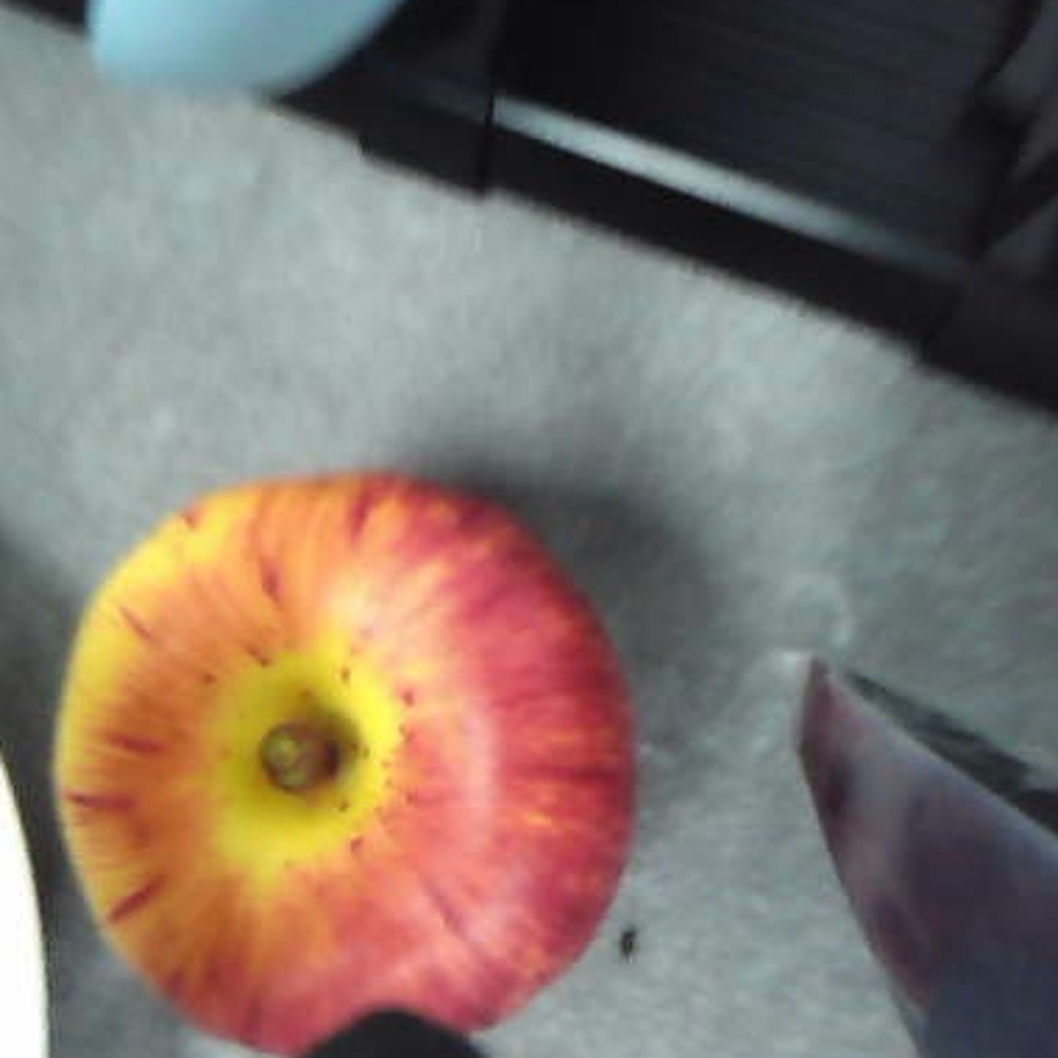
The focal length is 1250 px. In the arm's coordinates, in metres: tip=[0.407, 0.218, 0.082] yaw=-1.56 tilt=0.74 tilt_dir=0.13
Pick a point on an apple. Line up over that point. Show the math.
Apple: at (346, 741)
Spot straight below the gripper: (372, 690)
Offset right in the picture ~ -0.003 m
Offset up in the picture ~ -0.005 m
Picture right, in the arm's axes = (cos(yaw), sin(yaw)) = (cos(-1.56), sin(-1.56)) = (0.011, -1.000)
Picture up, in the arm's axes = (-sin(yaw), cos(yaw)) = (1.000, 0.011)
Move = offset right * picture right + offset up * picture up = -0.003 * (0.011, -1.000) + (-0.005) * (1.000, 0.011) = (-0.005, 0.003) m
Target = tip + move = (0.407, 0.218) + (-0.005, 0.003) = (0.402, 0.221) m
Length of the move = sqrt((-0.005)**2 + 0.003**2) = 0.006 m
Lined up to begin with (within 0.02 m)? 0.006 < 0.02, so yes
